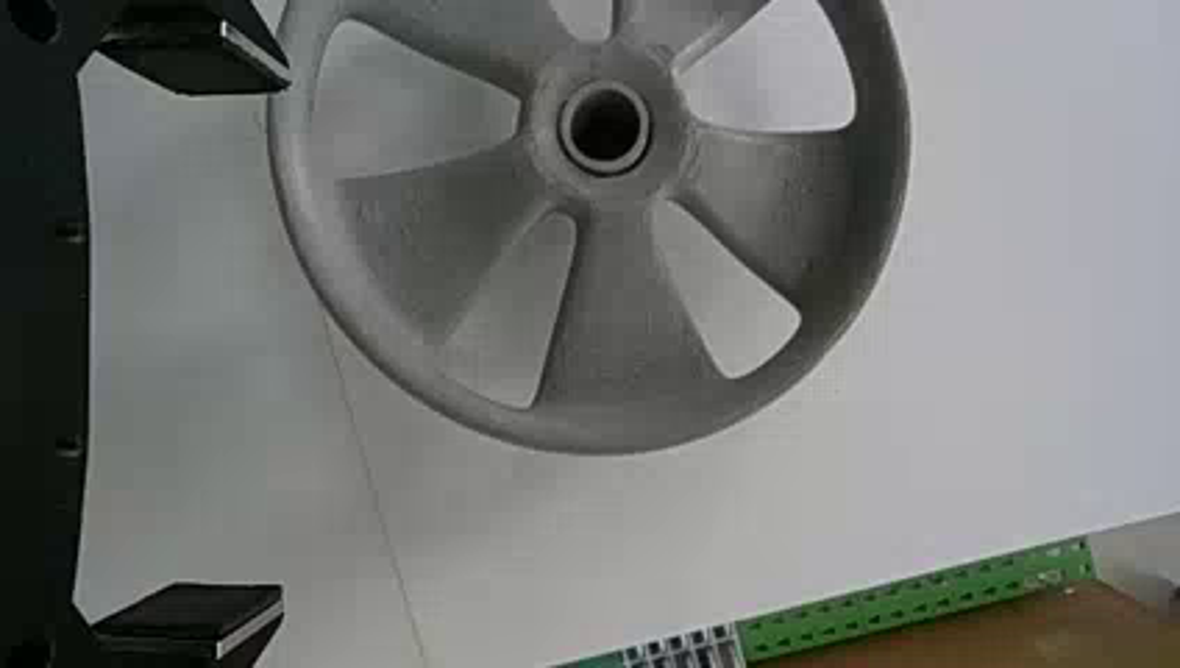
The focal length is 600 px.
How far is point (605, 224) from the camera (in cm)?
26.4
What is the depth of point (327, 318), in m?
0.383
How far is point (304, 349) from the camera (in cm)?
38.3
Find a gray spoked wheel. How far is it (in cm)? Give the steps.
Position in the image: (404, 235)
Edges: (290, 226), (894, 226)
Size in pixels = 894 − 290 = 604 px
Real size ≈ 27.0 cm
Depth = focal length × real size ÷ size in pixels = 600 × 27.0 ÷ 604 = 26.8 cm
